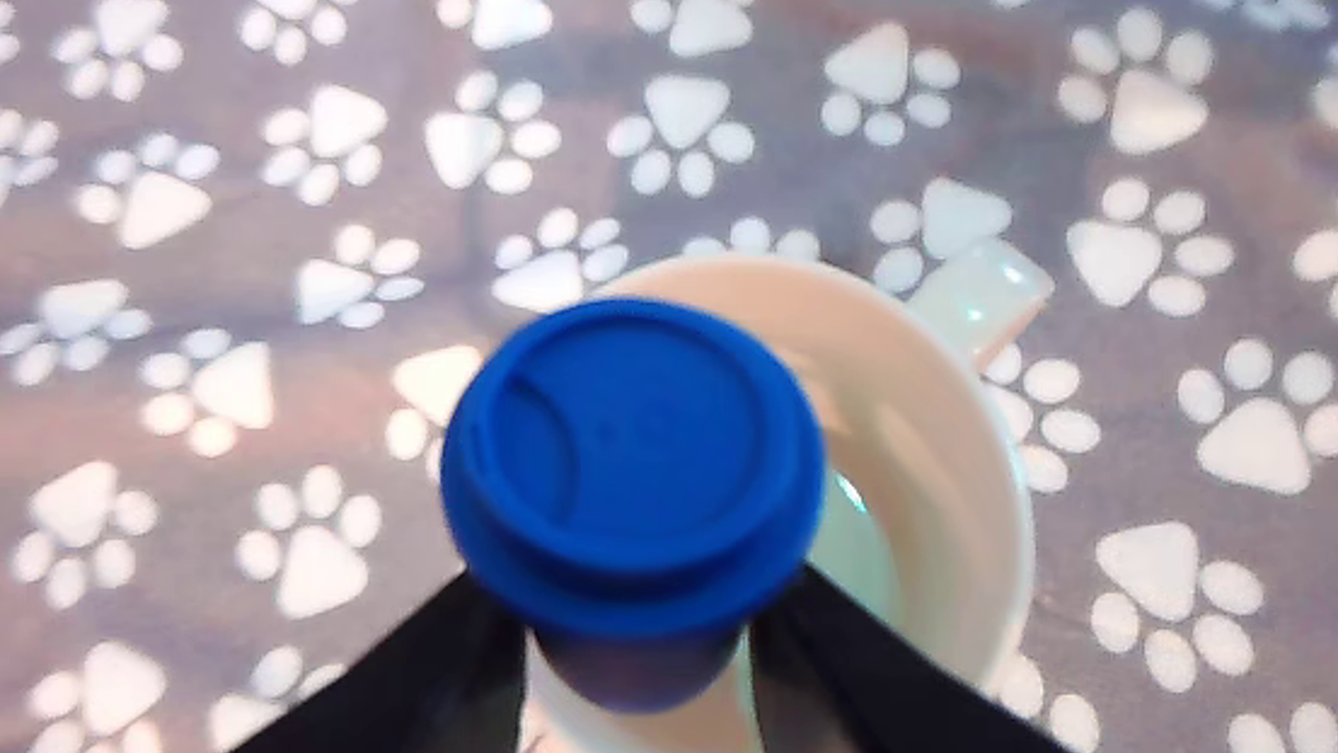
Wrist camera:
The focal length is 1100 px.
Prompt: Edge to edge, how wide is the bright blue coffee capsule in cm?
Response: About 3 cm.

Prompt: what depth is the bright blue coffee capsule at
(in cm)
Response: About 9 cm from the camera.

